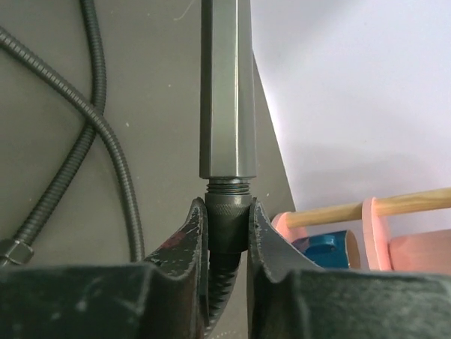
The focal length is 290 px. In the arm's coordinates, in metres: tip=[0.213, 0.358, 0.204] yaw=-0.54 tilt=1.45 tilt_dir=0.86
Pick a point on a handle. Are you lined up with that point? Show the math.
Handle: at (227, 81)
Spot straight below the gripper: (45, 248)
Gap right in the picture ≈ -0.040 m, ignoring height (the point only appears right of the landing spot because of the viewpoint)
Gap up in the picture ≈ 0.039 m
Picture right, in the arm's axes = (cos(yaw), sin(yaw)) = (cos(-0.54), sin(-0.54)) = (0.858, -0.514)
Picture up, in the arm's axes = (-sin(yaw), cos(yaw)) = (0.514, 0.858)
Move = gap right × picture right + gap up × picture up = -0.040 × (0.858, -0.514) + 0.039 × (0.514, 0.858) = (-0.014, 0.054) m
Target = tip + move = (0.213, 0.358) + (-0.014, 0.054) = (0.199, 0.412) m
Distance to move = √((-0.014)² + 0.054²) = 0.056 m
Lined up (within 0.02 m)? 0.056 ≥ 0.02, so no
